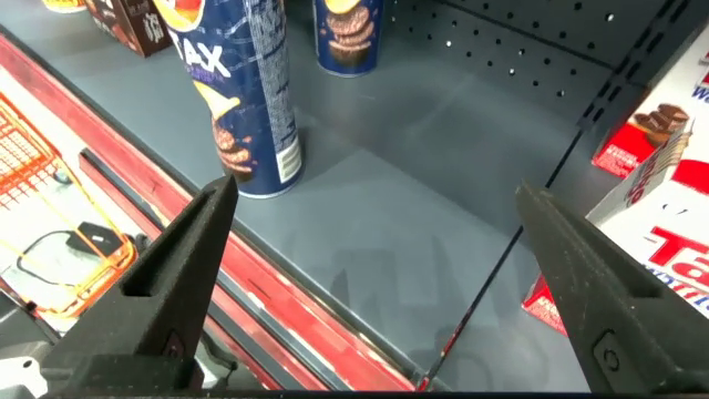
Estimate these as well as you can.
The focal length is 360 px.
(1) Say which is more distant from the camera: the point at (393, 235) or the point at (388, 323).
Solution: The point at (393, 235)
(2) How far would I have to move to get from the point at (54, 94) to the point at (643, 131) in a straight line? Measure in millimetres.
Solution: 546 millimetres
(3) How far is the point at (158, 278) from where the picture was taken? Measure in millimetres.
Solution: 79 millimetres
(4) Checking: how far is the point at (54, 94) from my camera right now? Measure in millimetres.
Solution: 371 millimetres
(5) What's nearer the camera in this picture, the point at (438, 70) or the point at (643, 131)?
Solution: The point at (643, 131)
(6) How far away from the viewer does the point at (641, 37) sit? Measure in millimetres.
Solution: 288 millimetres
